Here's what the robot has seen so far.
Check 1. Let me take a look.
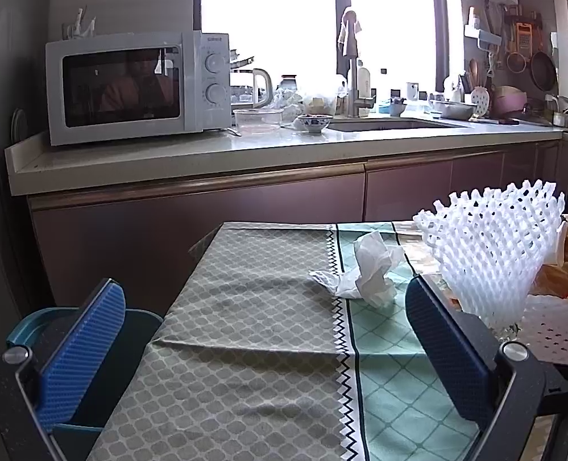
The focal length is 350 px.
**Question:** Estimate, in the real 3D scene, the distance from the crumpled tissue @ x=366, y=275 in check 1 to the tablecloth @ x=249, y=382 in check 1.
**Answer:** approx 144 mm

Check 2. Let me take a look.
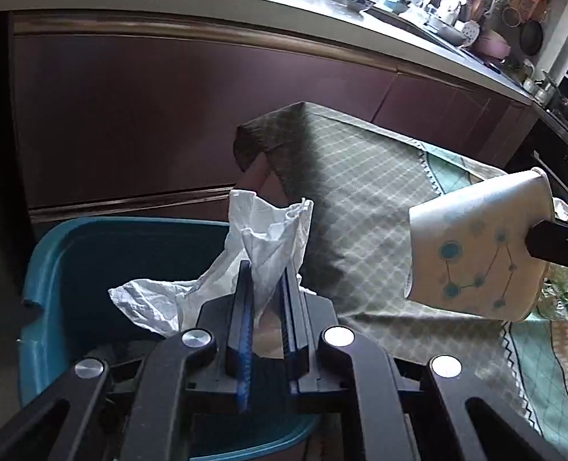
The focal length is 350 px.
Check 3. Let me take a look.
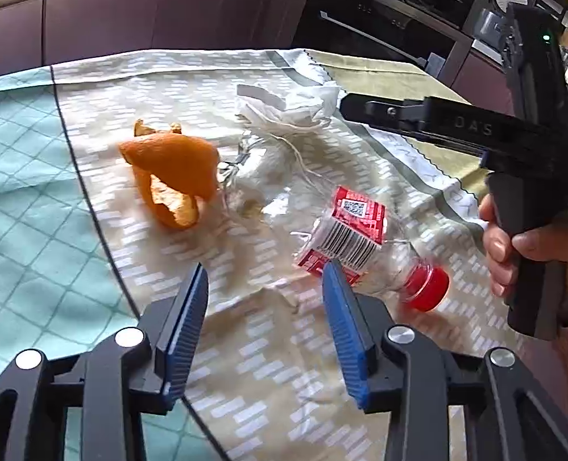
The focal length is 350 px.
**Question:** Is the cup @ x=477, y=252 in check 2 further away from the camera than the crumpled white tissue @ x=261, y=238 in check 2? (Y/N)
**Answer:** Y

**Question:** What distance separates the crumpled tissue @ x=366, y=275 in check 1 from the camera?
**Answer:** 317 mm.

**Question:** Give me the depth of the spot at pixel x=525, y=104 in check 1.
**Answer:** Roughly 1650 mm from the viewpoint.

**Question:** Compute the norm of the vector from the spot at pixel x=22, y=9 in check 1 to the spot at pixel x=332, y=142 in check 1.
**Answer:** About 790 mm apart.

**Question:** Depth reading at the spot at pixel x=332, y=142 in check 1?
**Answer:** 756 mm from the camera.

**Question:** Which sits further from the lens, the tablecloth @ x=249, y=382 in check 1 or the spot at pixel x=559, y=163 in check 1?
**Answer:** Farther: the spot at pixel x=559, y=163 in check 1

